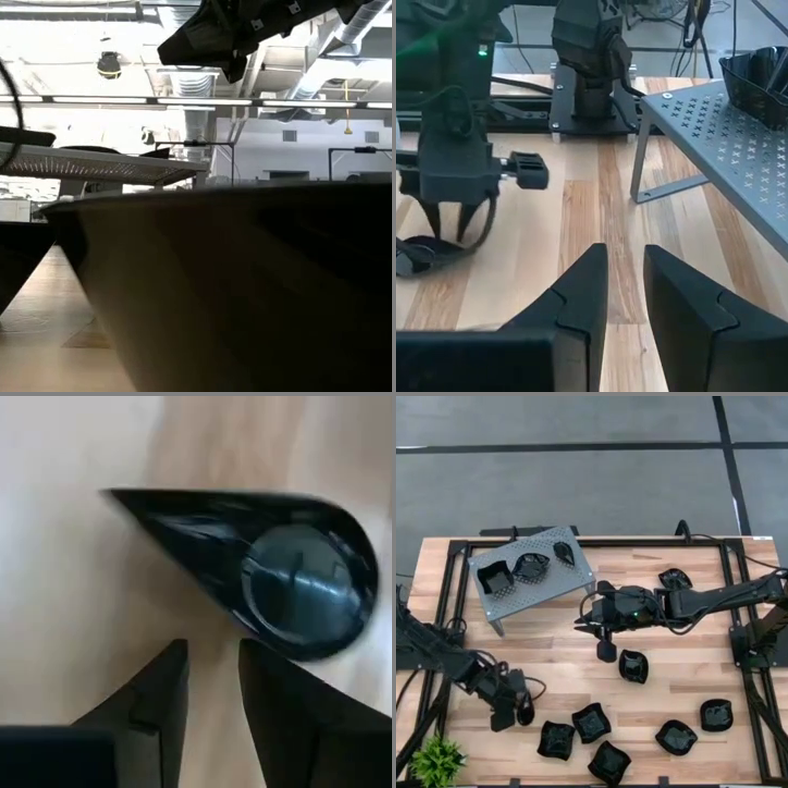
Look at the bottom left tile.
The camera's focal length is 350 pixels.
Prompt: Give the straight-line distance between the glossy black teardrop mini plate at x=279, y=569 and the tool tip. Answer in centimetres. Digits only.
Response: 3.4

